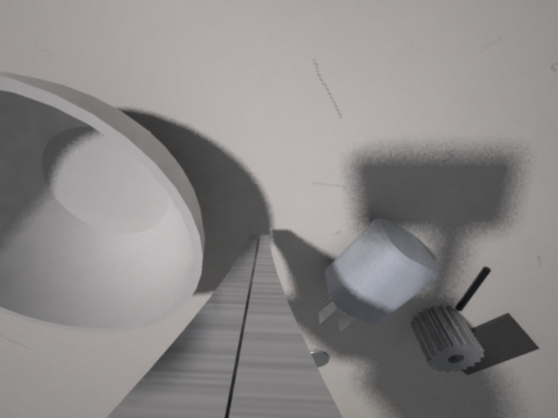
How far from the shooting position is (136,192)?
0.115m

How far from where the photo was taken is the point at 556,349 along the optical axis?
0.186 m

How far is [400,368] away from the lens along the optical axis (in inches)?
7.87

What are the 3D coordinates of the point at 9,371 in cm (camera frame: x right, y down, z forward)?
(-20.2, 12.2, 20.4)

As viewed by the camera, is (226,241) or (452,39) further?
(226,241)

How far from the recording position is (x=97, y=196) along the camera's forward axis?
0.116 m

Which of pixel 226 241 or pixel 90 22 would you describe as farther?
pixel 226 241

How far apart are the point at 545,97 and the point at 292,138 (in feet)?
0.301

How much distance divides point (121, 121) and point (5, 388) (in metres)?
0.285

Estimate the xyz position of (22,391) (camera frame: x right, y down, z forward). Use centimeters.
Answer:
(-20.8, 14.8, 22.0)

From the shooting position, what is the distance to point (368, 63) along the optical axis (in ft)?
0.302

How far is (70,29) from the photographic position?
0.087 meters

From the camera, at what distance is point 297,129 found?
0.104m

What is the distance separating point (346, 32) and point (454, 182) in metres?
0.076

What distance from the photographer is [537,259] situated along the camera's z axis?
5.53 inches

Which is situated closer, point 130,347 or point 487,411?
point 130,347

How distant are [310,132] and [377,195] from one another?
0.042m
